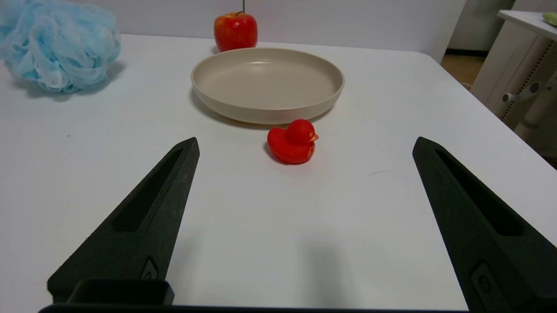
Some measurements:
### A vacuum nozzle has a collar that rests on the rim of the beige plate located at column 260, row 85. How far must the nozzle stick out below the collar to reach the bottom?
~2.6 centimeters

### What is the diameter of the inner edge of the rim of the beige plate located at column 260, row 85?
~20.2 centimeters

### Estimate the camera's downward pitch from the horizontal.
~39°

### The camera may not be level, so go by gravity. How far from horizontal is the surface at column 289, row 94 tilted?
~1°

